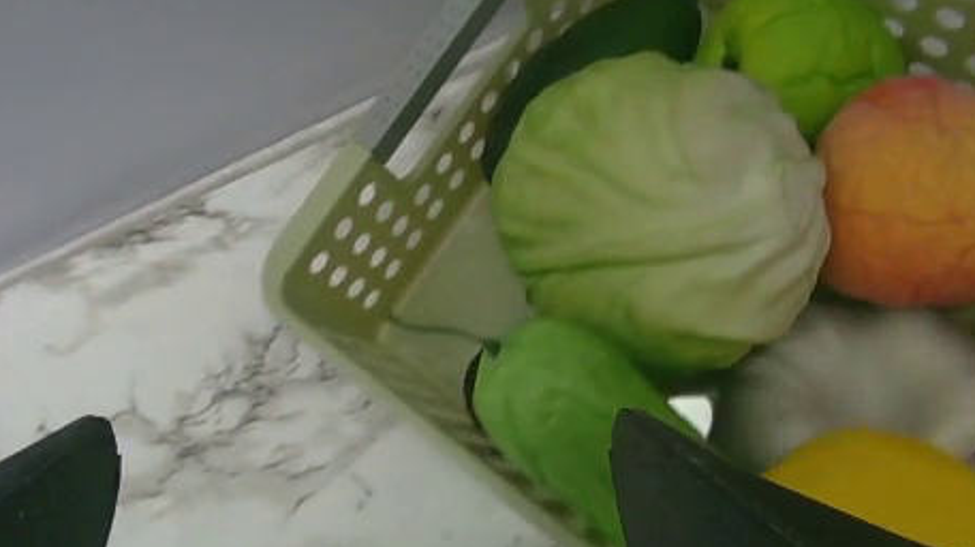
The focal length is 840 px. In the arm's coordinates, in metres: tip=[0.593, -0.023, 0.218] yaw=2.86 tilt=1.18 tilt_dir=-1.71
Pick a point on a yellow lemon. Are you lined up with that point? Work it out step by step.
Yellow lemon: at (899, 483)
Going straight down, the gripper lands at: (500, 486)
Error right in the image ≈ 0.097 m
Error up in the image ≈ -0.007 m
Image right, in the arm's axes = (cos(yaw), sin(yaw)) = (cos(2.86), sin(2.86)) = (-0.961, 0.278)
Image up, in the arm's axes = (-sin(yaw), cos(yaw)) = (-0.278, -0.961)
Move = error right × image right + error up × image up = 0.097 × (-0.961, 0.278) + (-0.007) × (-0.278, -0.961) = (-0.091, 0.034) m
Target = tip + move = (0.593, -0.023) + (-0.091, 0.034) = (0.502, 0.011) m
Length of the move = √((-0.091)² + 0.034²) = 0.097 m
Lined up (within 0.02 m)? 0.097 ≥ 0.02, so no
